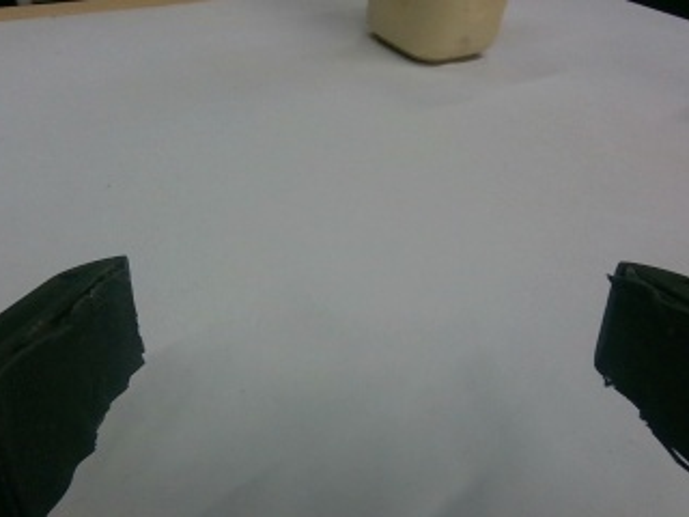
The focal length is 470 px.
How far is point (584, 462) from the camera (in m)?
0.134
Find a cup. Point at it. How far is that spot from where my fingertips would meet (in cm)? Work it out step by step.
Where the fingertips would meet: pixel (365, 285), depth ≈ 11.2 cm
Cup: pixel (438, 26), depth ≈ 31.9 cm
Forward = object depth − fingertip depth = 31.9 − 11.2 = 20.7 cm
Right of the fingertips ≈ 7.0 cm
Down from the fingertips ≈ -16.5 cm
Total distance = √(forward² + right² + down²) = √(20.7² + 7.0² + (-16.5)²) = 27.4 cm
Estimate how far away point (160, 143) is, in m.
0.229
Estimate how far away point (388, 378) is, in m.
0.147
